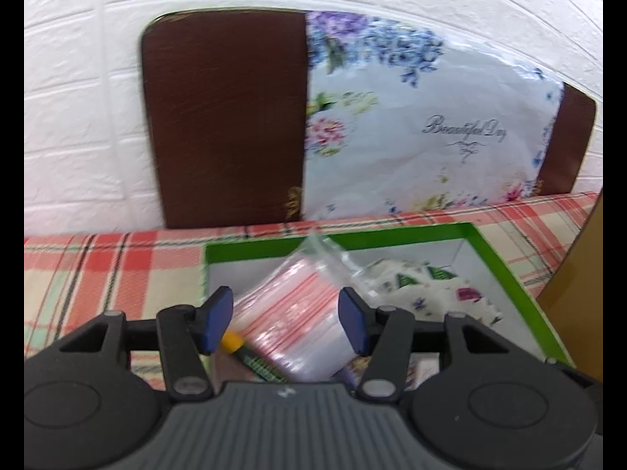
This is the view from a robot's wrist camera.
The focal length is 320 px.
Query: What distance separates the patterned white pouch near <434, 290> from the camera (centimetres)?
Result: 24.7 centimeters
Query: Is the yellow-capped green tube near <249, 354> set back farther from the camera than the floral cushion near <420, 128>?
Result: No
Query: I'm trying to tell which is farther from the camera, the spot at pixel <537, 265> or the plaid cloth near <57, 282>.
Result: The spot at pixel <537, 265>
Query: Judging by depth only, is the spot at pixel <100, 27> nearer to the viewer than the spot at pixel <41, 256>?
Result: Yes
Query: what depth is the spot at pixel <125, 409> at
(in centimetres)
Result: 4.7 centimeters
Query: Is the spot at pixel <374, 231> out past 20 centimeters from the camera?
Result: Yes
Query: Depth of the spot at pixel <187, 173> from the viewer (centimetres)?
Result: 32.9 centimeters
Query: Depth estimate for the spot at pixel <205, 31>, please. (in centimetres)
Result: 24.4 centimeters
